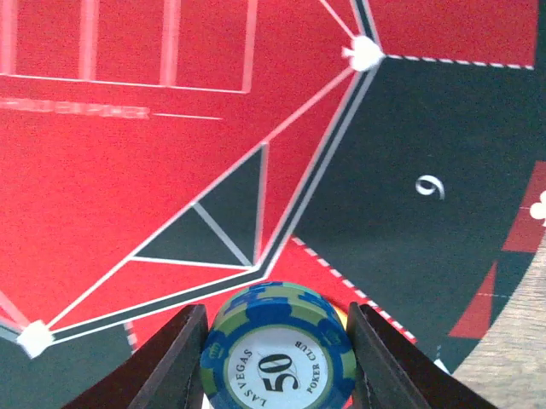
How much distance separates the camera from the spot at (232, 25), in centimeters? 14.8 centimeters
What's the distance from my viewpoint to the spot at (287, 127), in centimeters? 15.1 centimeters
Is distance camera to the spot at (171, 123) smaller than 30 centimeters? Yes
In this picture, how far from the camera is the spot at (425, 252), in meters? 0.154 meters
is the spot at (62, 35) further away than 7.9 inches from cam No
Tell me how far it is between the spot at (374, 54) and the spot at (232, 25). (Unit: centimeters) 6.5 centimeters
